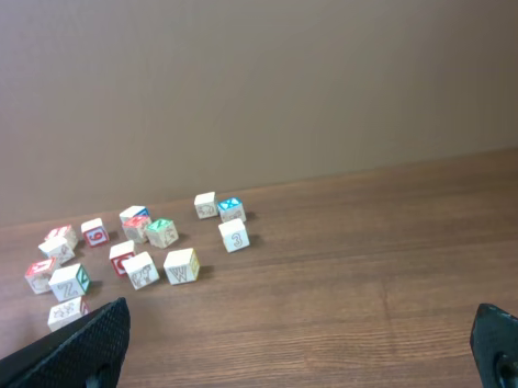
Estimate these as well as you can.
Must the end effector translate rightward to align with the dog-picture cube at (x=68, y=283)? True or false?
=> false
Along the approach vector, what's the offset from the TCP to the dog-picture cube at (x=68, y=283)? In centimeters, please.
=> Something like 26.3 centimetres.
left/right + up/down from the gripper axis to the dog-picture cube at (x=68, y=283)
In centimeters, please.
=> The gripper should go 27.9 centimetres to the left and 20.5 centimetres down.
